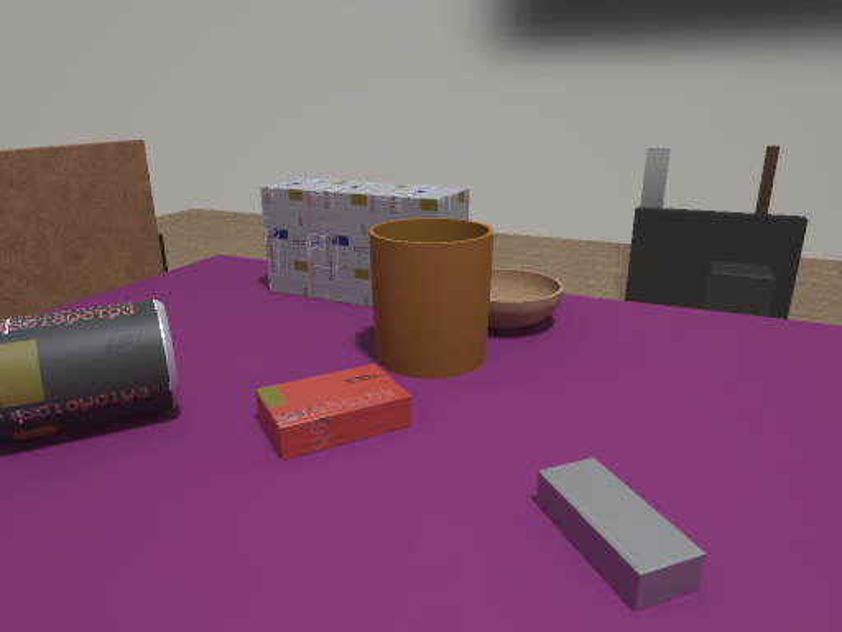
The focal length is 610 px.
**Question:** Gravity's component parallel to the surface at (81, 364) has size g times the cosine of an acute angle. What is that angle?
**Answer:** 24 deg

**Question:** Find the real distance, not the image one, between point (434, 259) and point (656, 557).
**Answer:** 0.237m

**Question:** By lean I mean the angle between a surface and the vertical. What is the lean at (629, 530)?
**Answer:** 90 deg

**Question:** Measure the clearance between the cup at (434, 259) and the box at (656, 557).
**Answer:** 0.153m

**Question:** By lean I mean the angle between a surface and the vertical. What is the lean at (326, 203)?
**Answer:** 0 deg

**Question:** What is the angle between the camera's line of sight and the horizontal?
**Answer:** 20 deg

